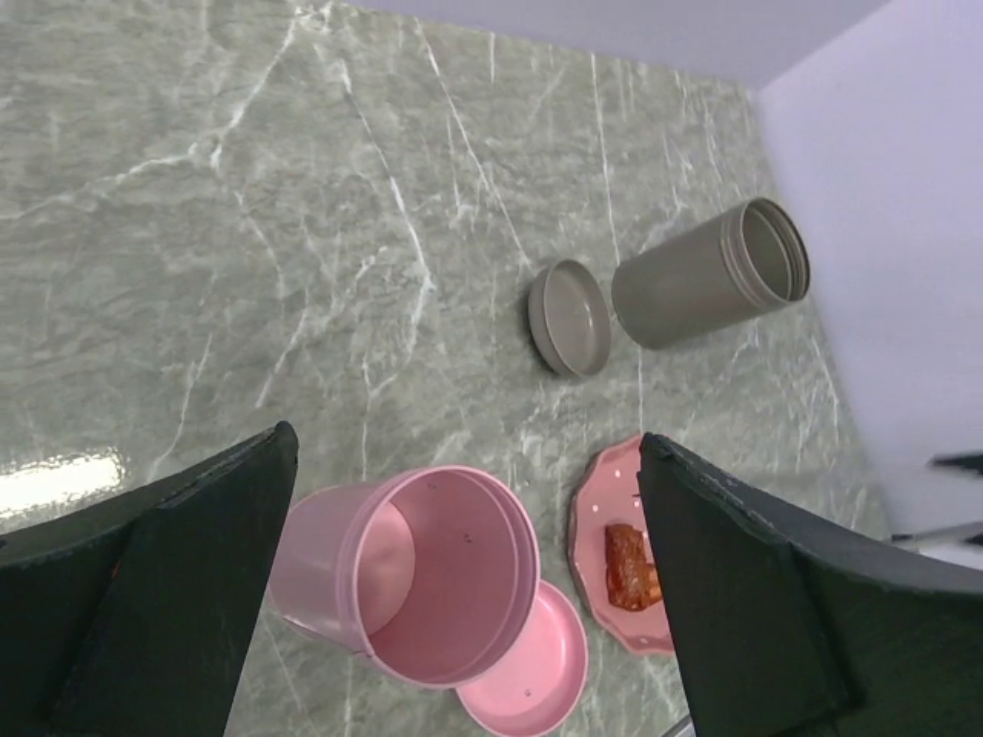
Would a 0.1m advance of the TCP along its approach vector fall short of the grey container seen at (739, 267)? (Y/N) Y.
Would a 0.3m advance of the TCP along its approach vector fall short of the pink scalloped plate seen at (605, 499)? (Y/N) N.
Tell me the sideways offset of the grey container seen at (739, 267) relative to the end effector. Approximately 0.215m to the right.
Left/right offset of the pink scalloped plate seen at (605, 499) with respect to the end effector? It comes to 0.110m to the right.
